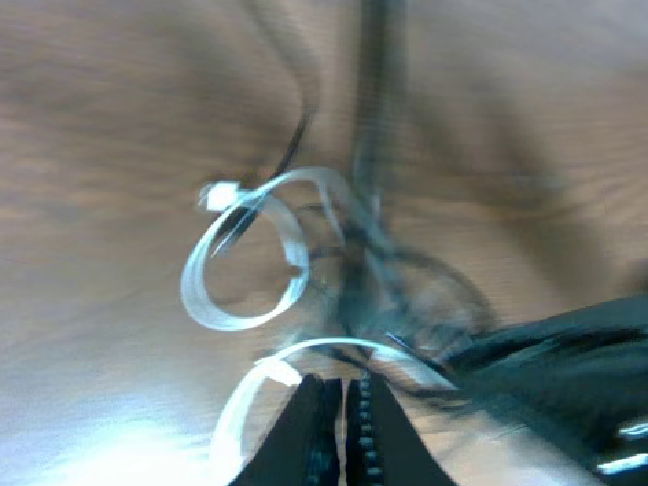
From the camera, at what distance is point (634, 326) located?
0.468ft

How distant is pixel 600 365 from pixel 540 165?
1.221 ft

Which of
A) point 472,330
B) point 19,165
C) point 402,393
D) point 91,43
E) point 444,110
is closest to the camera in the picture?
point 19,165

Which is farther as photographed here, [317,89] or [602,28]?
[602,28]

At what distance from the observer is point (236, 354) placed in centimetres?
31.0

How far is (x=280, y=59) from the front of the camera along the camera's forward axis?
35.8 centimetres

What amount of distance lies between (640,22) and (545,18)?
19.7 centimetres

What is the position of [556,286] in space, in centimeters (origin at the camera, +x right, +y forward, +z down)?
(23.7, 44.2, 4.4)

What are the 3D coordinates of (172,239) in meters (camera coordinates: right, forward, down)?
(-0.102, 0.305, -0.002)

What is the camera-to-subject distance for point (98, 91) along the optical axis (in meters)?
0.30

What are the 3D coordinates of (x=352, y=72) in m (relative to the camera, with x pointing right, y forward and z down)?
(0.025, 0.383, -0.148)

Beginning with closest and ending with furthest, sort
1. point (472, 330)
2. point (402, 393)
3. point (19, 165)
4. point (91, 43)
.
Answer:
point (19, 165) → point (91, 43) → point (402, 393) → point (472, 330)

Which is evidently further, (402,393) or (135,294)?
(402,393)

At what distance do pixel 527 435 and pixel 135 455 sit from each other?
0.23 metres

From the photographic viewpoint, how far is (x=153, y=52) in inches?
12.55

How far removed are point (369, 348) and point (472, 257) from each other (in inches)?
5.28

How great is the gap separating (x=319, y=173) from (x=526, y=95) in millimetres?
269

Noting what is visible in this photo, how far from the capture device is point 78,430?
26.8cm

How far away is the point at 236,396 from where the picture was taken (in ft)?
1.00

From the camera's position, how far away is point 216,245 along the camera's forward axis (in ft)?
1.04

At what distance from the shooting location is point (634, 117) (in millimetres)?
544

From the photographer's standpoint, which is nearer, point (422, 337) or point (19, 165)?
point (19, 165)

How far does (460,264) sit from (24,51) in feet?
1.18
